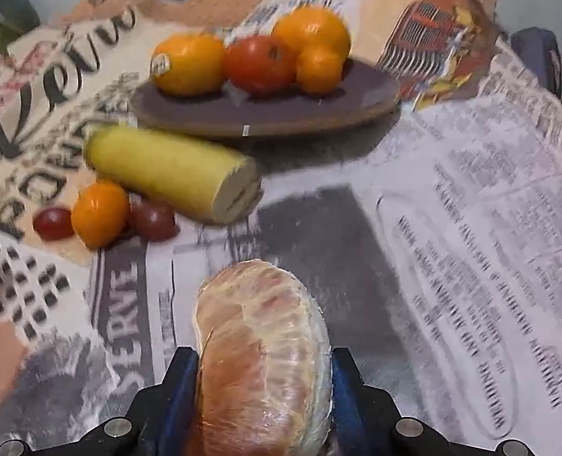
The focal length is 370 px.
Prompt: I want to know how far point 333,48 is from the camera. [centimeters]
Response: The camera is 27 centimeters from point 333,48.

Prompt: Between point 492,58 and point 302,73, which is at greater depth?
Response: Point 492,58.

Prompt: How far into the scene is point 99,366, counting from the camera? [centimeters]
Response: About 13 centimeters from the camera.

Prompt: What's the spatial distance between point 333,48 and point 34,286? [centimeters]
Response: Just about 27 centimeters.

